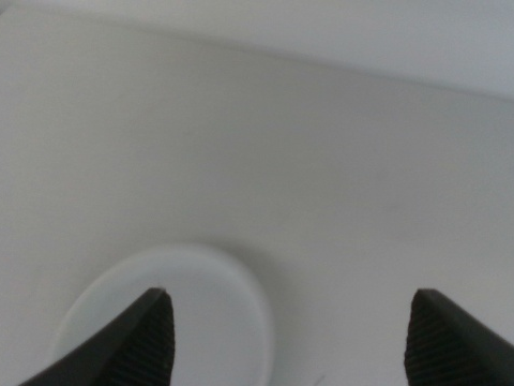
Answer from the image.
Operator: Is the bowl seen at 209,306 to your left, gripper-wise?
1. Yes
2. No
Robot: 1
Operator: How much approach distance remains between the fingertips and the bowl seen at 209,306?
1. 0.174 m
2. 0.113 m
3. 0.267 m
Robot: 3
